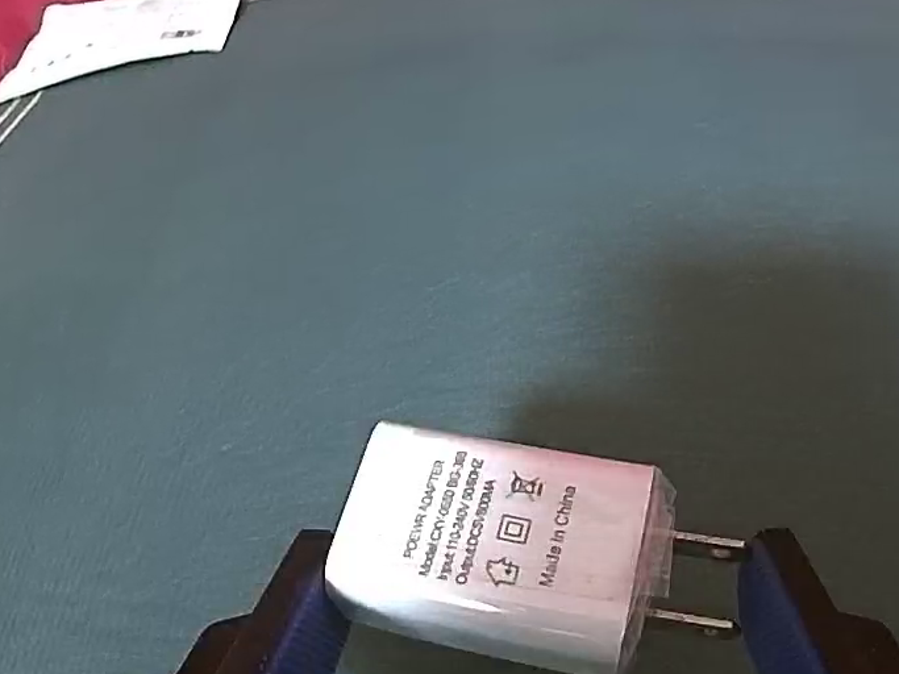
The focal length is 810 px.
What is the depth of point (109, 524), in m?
0.173
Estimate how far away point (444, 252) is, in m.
0.235
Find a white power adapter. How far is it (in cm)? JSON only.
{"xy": [535, 556], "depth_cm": 10.4}
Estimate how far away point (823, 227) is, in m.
0.233
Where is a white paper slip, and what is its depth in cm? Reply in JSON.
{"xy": [184, 15], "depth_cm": 37.9}
